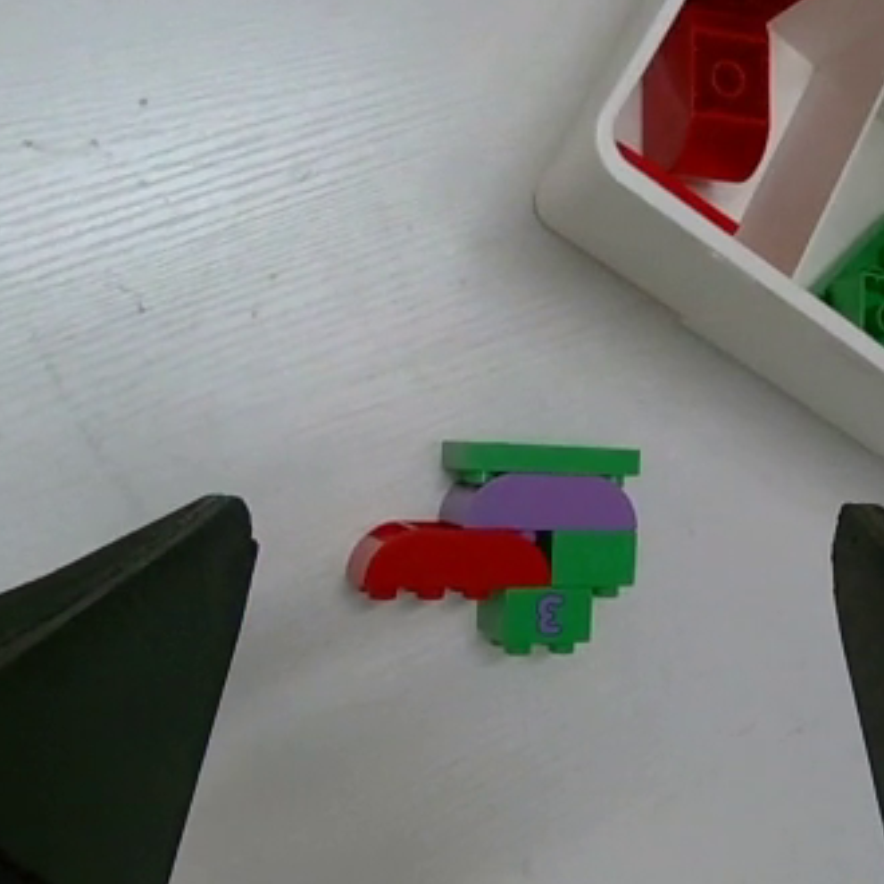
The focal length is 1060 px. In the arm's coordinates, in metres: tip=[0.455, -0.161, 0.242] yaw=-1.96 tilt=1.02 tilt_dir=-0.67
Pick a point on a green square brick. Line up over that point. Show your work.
Green square brick: at (521, 622)
Spot straight below the gripper: (293, 501)
Offset right in the image ≈ 0.071 m
Offset up in the image ≈ -0.040 m
Image right, in the arm's axes = (cos(yaw), sin(yaw)) = (cos(-1.96), sin(-1.96)) = (-0.379, -0.925)
Image up, in the arm's axes = (-sin(yaw), cos(yaw)) = (0.925, -0.379)
Move = offset right * image right + offset up * image up = 0.071 * (-0.379, -0.925) + (-0.040) * (0.925, -0.379) = (-0.064, -0.051) m
Goal = tip + move = (0.455, -0.161) + (-0.064, -0.051) = (0.391, -0.212) m
Distance to move = sqrt((-0.064)^2 + (-0.051)^2) = 0.082 m
Lined up before moving (within 0.02 m)? 0.082 >= 0.02, so no
